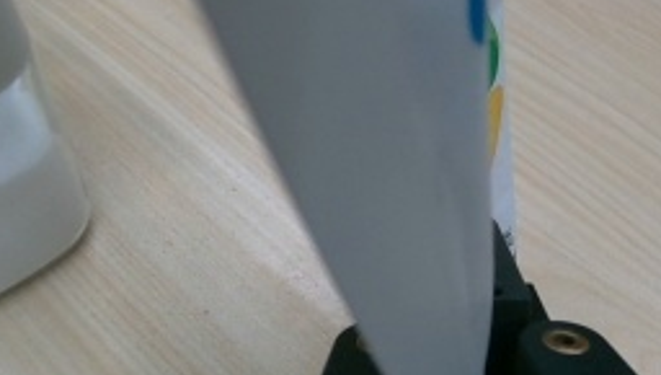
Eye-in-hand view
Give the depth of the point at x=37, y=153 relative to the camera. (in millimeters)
150 mm.
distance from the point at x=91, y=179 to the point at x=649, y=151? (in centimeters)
23.2 cm.
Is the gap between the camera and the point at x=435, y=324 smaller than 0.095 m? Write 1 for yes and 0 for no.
1
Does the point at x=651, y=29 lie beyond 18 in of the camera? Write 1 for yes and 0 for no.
0
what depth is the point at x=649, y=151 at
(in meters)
0.245 m.
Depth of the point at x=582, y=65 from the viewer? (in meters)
0.276 m.
